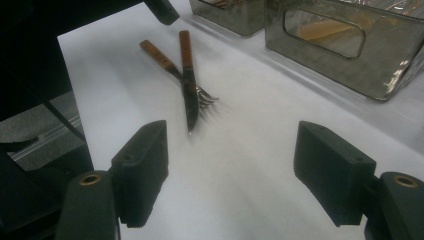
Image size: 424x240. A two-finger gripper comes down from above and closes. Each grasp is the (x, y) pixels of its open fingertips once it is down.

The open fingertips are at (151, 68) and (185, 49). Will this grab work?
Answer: No

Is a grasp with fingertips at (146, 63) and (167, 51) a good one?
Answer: Yes

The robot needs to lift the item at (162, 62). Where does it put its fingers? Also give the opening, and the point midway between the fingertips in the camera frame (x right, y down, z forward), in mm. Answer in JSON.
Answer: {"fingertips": [[146, 63], [168, 51]], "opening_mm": 36, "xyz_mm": [-77, -89, 309]}

